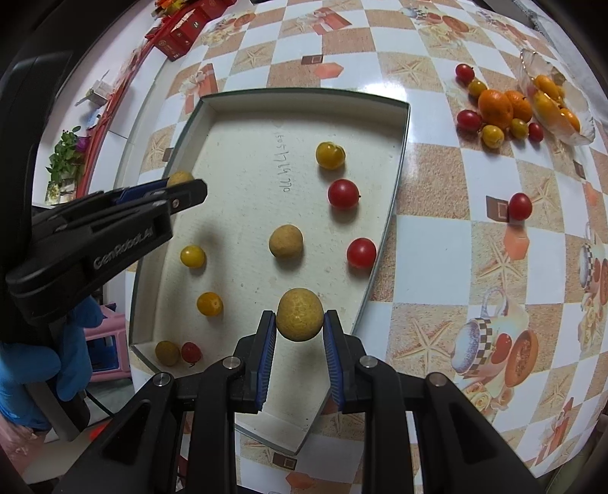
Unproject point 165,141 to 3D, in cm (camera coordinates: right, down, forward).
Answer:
(-17.5, -15.6, 24.4)

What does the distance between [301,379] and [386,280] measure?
10.7 cm

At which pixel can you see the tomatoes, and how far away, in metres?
(342,193), 0.155 metres

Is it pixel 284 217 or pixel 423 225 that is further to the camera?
pixel 284 217

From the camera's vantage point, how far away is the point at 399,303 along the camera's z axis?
0.528ft

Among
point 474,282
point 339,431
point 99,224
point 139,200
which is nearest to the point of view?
point 99,224

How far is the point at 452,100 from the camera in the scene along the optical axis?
0.492 ft

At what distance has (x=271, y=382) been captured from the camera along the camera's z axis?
18.5 cm

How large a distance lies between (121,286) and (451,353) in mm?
1479

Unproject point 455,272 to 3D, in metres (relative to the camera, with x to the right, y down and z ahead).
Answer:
(0.119, 0.010, 0.149)

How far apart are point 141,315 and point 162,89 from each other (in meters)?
1.762

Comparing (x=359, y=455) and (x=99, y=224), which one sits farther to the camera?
(x=359, y=455)

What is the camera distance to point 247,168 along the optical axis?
7.94 inches

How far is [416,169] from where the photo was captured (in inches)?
6.36

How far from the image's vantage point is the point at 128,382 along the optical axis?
944 millimetres

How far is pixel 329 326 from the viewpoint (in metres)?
0.105

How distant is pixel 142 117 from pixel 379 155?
69.78 inches

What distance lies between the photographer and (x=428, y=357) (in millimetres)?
150

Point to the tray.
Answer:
(399,151)
